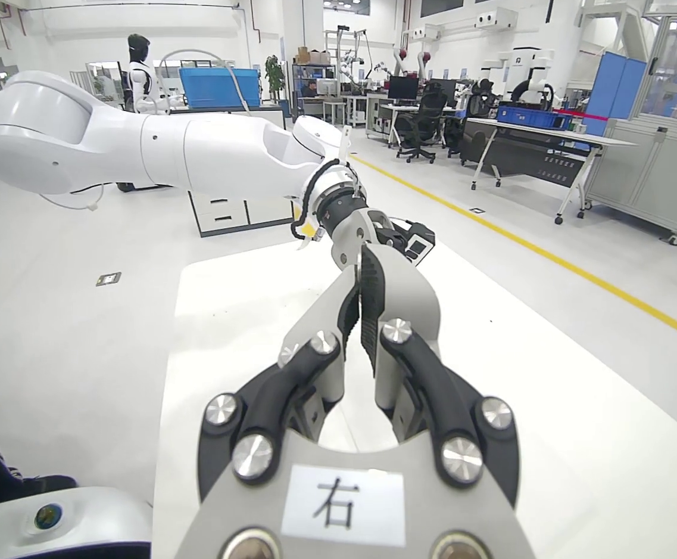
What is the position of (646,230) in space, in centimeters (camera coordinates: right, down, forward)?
(258.6, -39.9, 213.0)

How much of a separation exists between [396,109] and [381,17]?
323.1 centimetres

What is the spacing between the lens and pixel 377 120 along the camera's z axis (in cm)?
494.9

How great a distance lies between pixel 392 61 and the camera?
555.3 cm

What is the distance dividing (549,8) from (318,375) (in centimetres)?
667.7

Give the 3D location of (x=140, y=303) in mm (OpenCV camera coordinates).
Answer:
(-1155, 147, 1669)

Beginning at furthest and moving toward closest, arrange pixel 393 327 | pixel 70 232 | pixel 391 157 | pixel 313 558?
pixel 391 157 → pixel 70 232 → pixel 393 327 → pixel 313 558

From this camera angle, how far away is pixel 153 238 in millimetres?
2363

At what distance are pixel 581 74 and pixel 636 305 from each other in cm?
457.8

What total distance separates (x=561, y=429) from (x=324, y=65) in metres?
6.21

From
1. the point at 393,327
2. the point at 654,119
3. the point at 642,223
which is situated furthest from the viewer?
the point at 642,223

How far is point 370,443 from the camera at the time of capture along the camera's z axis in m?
0.33

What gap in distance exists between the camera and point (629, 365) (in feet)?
3.75

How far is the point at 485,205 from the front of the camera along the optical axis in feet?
8.82

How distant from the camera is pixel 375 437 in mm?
334

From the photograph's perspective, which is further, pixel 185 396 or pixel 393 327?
pixel 185 396

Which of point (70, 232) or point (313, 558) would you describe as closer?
point (313, 558)

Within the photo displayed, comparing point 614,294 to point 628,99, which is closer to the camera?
point 614,294

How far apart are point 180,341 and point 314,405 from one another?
489 mm

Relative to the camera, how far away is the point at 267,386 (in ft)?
0.24

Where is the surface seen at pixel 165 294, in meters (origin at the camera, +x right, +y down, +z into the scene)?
(-1.031, 0.097, 1.715)

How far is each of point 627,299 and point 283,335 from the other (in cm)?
200.2

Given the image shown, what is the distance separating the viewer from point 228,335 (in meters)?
0.49
